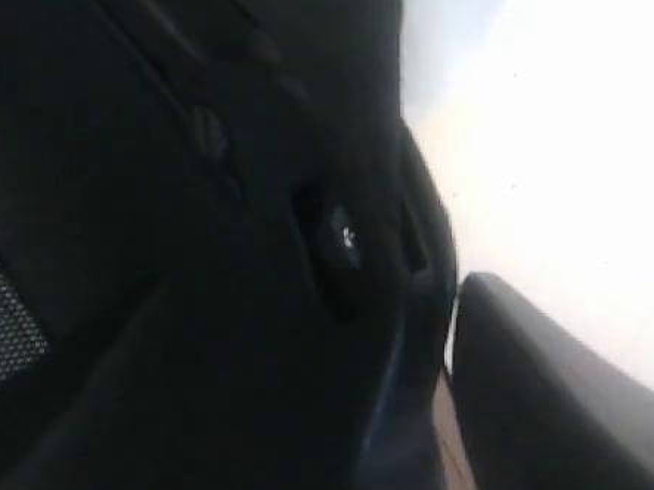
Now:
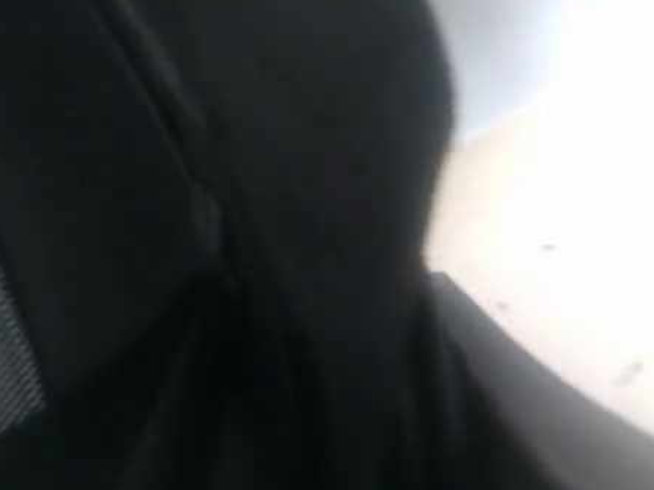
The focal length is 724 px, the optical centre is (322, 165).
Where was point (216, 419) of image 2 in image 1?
on the gripper
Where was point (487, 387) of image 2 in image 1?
on the gripper
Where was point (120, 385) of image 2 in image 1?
on the gripper
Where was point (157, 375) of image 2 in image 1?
on the gripper
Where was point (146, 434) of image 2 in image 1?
on the gripper
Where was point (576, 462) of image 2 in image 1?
on the gripper
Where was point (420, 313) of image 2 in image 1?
on the gripper
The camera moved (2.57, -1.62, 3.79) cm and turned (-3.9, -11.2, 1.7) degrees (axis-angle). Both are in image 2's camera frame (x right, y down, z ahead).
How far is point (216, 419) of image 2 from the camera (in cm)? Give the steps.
In image 1: it moves with the camera, so can't triangulate
Depth ~ 8.9 cm
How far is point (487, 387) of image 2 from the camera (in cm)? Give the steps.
In image 1: it moves with the camera, so can't triangulate
Depth ~ 8.1 cm
